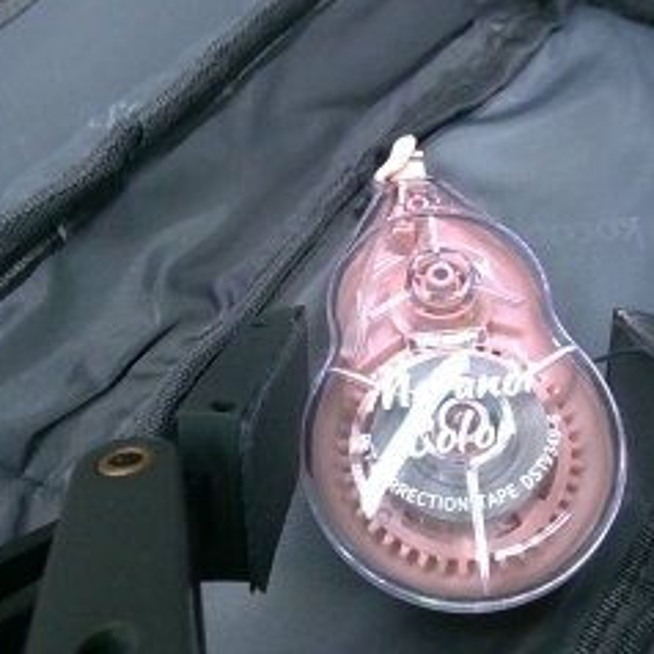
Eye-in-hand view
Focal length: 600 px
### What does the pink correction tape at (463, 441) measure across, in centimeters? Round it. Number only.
4

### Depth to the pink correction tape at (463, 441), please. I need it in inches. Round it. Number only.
3

